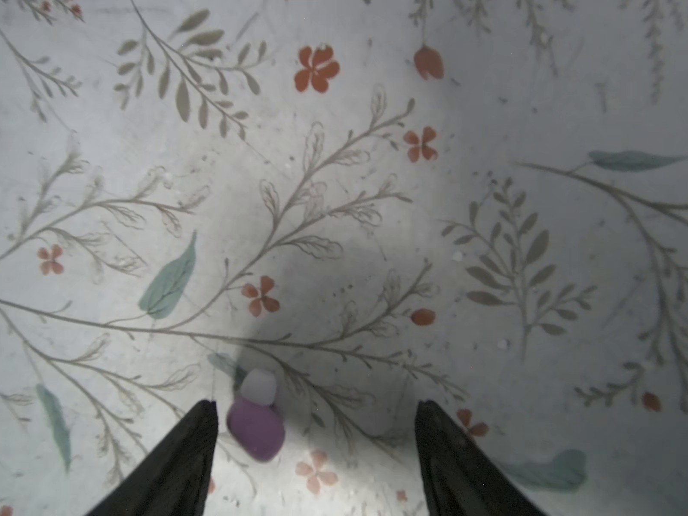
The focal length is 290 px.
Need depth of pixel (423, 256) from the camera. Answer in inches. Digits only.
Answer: 4.0
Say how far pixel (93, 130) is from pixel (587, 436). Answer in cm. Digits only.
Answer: 20.2
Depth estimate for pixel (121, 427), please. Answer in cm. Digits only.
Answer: 10.5
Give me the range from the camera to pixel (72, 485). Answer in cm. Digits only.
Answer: 10.6
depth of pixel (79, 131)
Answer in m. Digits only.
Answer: 0.103
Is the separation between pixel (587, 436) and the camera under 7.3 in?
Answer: yep
